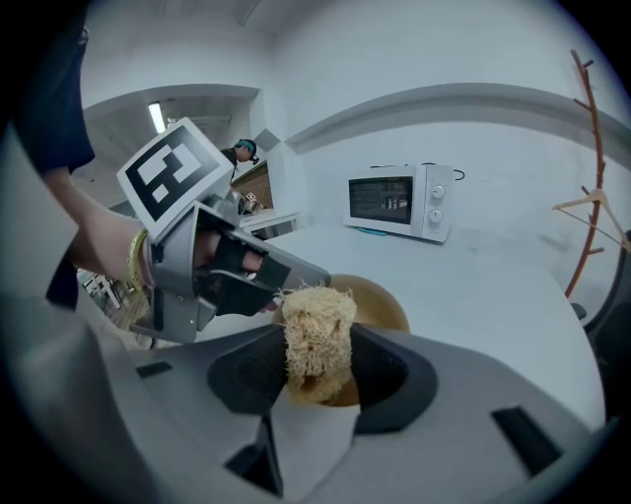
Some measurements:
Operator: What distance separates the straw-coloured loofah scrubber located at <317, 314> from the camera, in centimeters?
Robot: 9
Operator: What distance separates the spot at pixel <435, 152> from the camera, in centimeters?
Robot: 61
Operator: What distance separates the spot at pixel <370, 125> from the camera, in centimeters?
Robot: 81
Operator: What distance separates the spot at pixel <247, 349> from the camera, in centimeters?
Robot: 6
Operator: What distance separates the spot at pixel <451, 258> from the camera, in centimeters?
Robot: 34
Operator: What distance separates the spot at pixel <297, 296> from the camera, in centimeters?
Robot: 10
